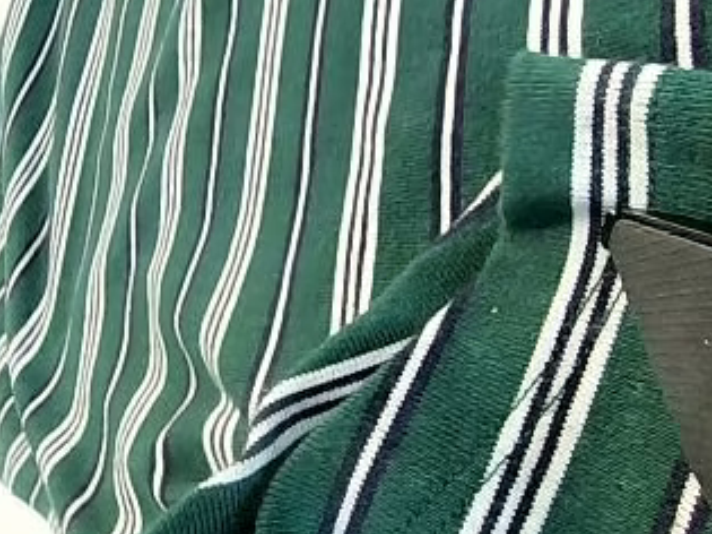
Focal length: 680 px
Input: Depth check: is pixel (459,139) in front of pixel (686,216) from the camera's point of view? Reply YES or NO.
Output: NO
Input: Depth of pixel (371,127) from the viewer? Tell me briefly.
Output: That's 15.4 centimeters.
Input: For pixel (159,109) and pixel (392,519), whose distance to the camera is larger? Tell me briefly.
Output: Pixel (159,109), it's more distant.
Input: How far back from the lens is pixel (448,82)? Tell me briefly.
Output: Roughly 14.0 centimeters from the viewpoint.
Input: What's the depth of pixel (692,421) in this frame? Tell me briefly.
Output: Approximately 8.6 centimeters.
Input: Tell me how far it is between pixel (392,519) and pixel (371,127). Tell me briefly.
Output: ~8.1 centimeters
